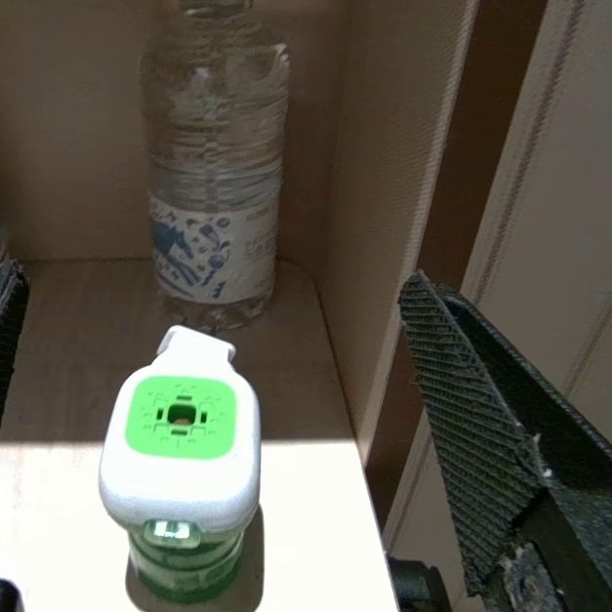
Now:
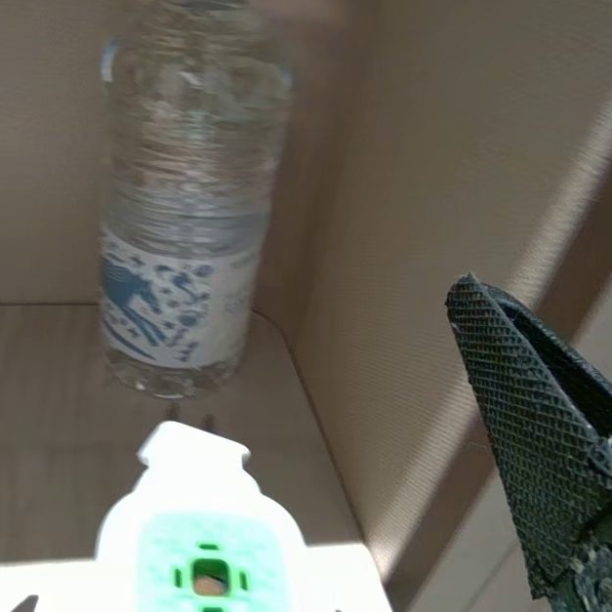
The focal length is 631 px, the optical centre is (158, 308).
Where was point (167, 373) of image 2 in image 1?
[206, 309]
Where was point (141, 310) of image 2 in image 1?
[179, 257]
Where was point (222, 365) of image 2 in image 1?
[249, 301]
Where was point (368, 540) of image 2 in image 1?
[357, 438]
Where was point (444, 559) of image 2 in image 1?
[409, 447]
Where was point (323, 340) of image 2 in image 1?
[338, 281]
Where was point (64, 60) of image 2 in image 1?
[117, 60]
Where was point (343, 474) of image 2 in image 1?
[347, 390]
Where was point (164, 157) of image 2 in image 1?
[187, 135]
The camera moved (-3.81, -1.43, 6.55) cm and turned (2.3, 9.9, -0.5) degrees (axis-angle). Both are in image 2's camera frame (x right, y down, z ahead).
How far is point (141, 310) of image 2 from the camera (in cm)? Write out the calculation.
In image 1: (179, 257)
Lens distortion: small
With the camera's turn undone = (179, 257) rotated by (-2.3, -9.9, 0.5) degrees = (70, 282)
Parallax in x = 70 - 141 = -71 px
Pixels from centre = 70 - 158 = -88 px
Depth = (focal length * move right - pixels from centre * move ahead) / parallax = (631 * (-3.81) - (-88) * 6.55) / (-71) = (-2404.11 - (-576.4)) / (-71) = -1827.71 / (-71) = 25.7 cm
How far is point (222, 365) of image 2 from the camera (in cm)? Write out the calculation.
In image 1: (249, 301)
Lens distortion: small
With the camera's turn undone = (249, 301) rotated by (-2.3, -9.9, 0.5) degrees = (139, 327)
Parallax in x = 139 - 222 = -83 px
Pixels from centre = 139 - 158 = -19 px
Depth = (focal length * move right - pixels from centre * move ahead) / parallax = (631 * (-3.81) - (-19) * 6.55) / (-83) = (-2404.11 - (-124.45)) / (-83) = -2279.66 / (-83) = 27.5 cm
